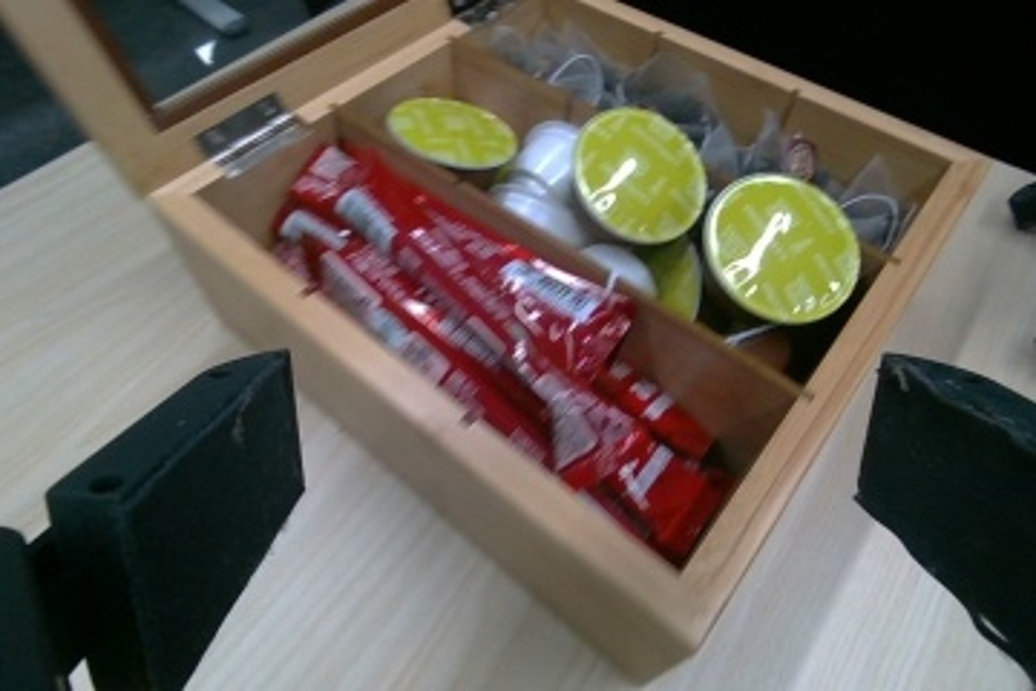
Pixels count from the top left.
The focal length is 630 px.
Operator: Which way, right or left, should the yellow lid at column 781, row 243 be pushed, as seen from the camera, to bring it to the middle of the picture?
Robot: left
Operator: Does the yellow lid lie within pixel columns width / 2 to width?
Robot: yes
